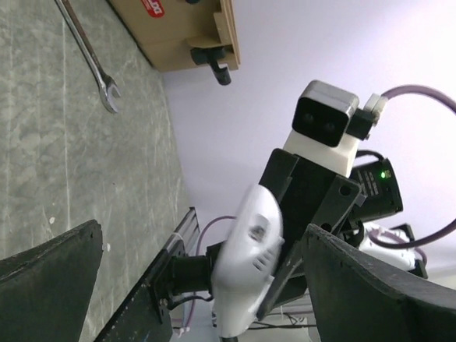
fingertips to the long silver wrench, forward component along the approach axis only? About 30.6 cm.
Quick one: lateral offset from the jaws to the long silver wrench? 14.1 cm to the left.
